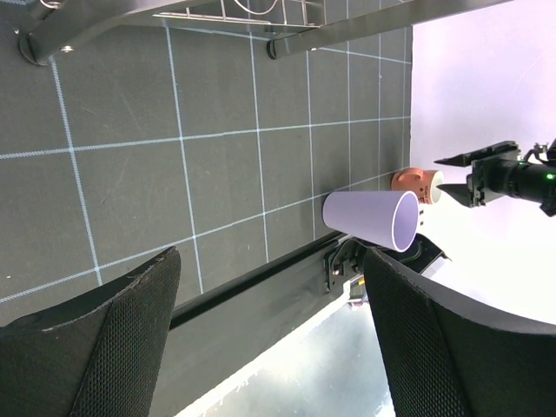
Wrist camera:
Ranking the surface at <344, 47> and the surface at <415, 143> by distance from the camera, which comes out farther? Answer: the surface at <415, 143>
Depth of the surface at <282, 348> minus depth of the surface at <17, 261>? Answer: roughly 248 mm
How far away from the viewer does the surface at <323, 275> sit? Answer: roughly 568 mm
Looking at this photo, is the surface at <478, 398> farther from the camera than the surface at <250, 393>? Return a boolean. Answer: false
